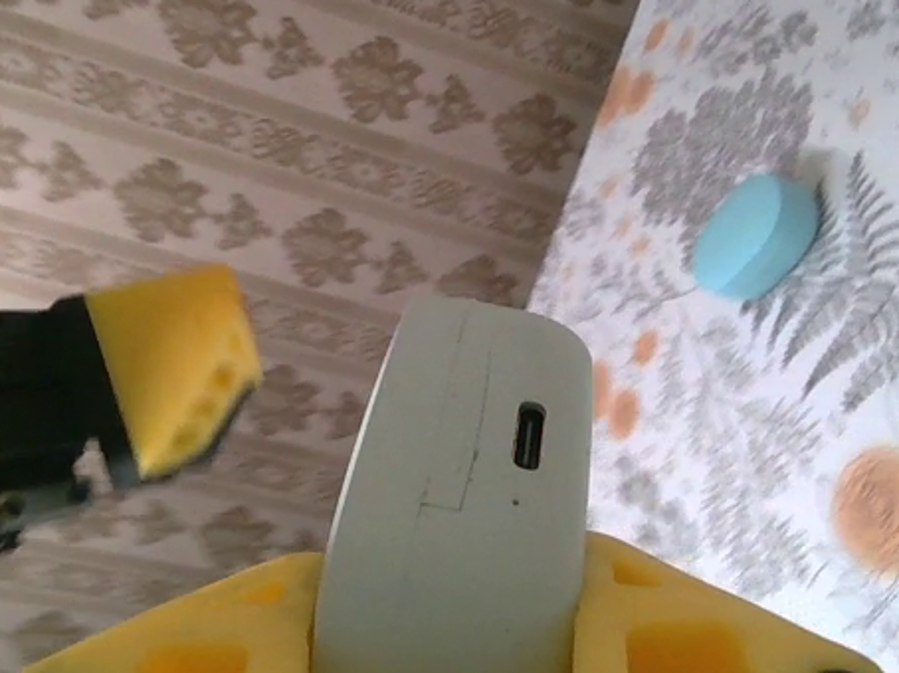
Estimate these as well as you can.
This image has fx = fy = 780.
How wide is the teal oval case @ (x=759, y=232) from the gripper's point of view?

About 43 mm

